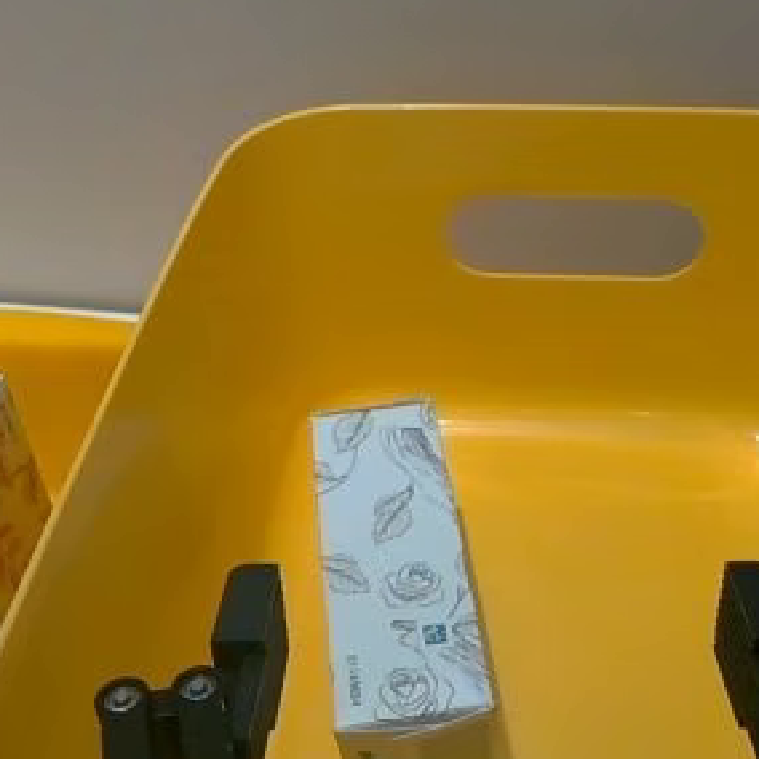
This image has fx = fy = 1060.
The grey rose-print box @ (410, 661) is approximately 0.034 metres in width.
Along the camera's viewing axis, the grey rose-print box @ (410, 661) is 0.231 metres out.
